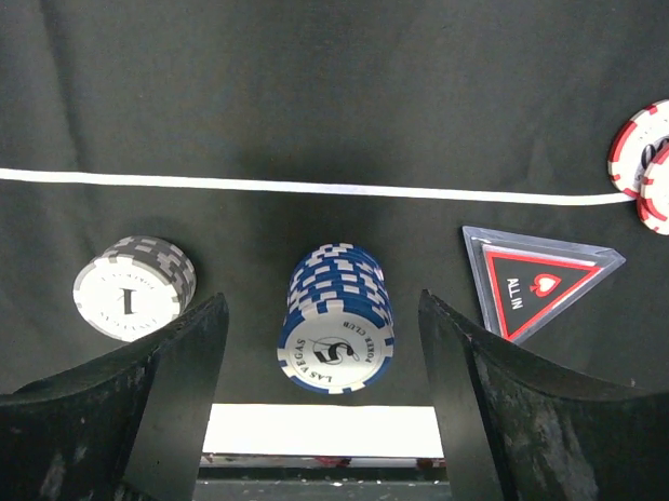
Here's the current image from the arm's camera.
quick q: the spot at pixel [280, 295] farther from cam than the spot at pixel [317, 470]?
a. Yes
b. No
b
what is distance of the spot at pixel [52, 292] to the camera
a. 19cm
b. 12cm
a
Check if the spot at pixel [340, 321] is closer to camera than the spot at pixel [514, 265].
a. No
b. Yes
b
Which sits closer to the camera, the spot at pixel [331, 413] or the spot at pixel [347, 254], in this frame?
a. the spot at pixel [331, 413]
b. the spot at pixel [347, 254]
b
